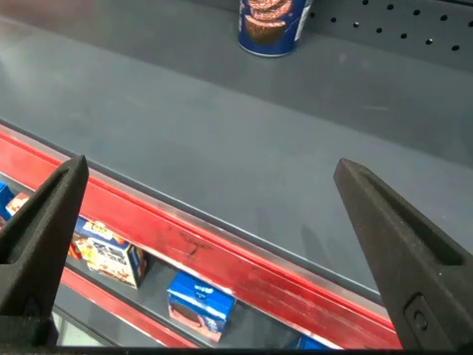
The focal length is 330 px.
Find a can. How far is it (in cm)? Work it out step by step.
Pixel: (272, 20)
Opposite edges: (238, 28), (303, 28)
Apparent span = 303 - 238 = 65 px
Real span: about 7.0 cm
Distance = focal length * real span / apparent span = 330 * 7.0 / 65 = 35.5 cm
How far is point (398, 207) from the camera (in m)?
0.10
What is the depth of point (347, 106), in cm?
33.7
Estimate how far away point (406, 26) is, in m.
0.35
